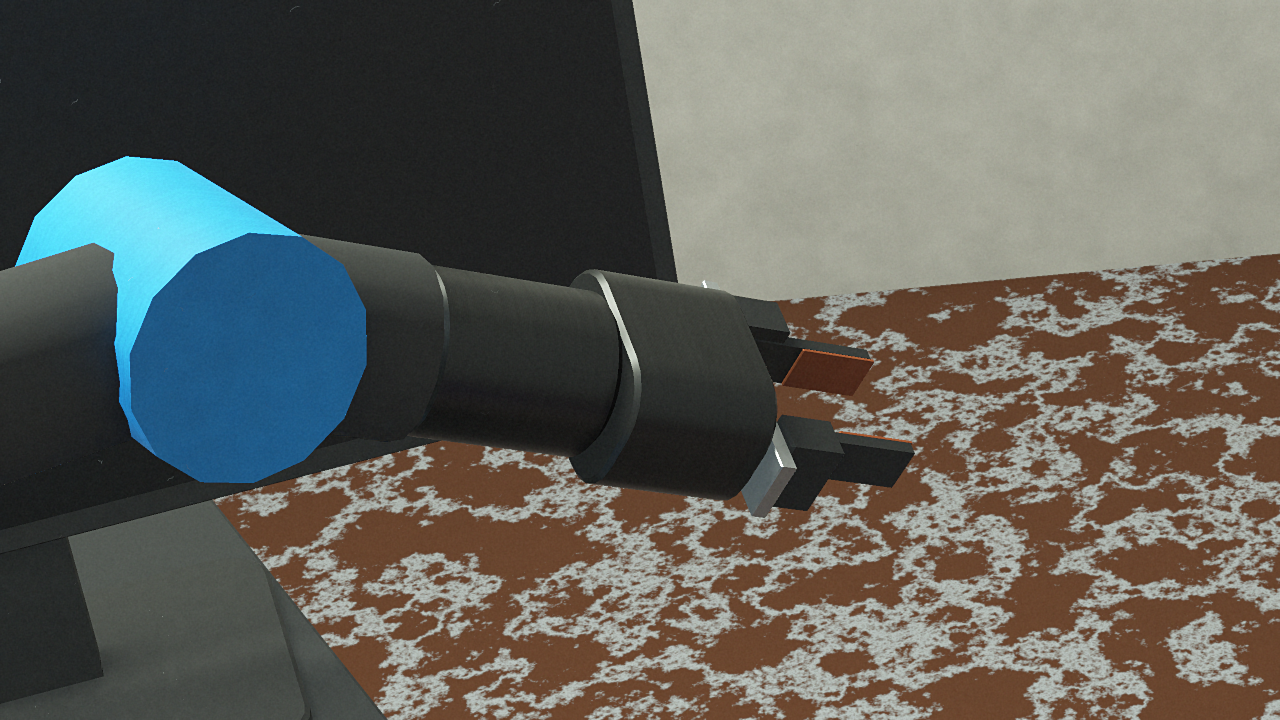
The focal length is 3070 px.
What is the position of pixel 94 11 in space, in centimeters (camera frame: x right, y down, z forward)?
(-21.6, -13.8, 121.9)

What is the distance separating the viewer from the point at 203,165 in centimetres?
125.8

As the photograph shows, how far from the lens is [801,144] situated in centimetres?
336.6

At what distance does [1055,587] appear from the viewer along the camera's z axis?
2.850m

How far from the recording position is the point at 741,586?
2.934 meters

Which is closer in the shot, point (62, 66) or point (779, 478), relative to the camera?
point (779, 478)

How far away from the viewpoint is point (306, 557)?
310.8 centimetres

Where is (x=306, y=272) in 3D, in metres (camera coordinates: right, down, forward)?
(-0.095, -0.025, 0.878)

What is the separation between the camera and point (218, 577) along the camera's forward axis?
55.82 inches

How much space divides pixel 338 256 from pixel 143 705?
47.1 cm

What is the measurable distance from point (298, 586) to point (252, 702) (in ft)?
5.745

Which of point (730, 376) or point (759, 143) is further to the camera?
point (759, 143)

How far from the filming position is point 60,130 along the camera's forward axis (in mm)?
1236

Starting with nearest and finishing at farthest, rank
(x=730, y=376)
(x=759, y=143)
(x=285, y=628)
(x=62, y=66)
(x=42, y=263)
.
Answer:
(x=42, y=263), (x=730, y=376), (x=62, y=66), (x=285, y=628), (x=759, y=143)

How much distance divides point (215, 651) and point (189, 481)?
8.9 cm

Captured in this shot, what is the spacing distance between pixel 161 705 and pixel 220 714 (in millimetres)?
31

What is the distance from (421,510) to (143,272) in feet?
7.553

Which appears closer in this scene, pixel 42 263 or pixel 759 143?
pixel 42 263

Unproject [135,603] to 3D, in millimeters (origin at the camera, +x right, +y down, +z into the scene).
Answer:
(-231, 112, 1408)

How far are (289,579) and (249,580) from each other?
167.6cm

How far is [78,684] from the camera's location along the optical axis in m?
1.353

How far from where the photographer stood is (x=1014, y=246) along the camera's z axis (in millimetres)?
3401

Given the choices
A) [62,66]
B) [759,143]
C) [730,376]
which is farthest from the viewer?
[759,143]
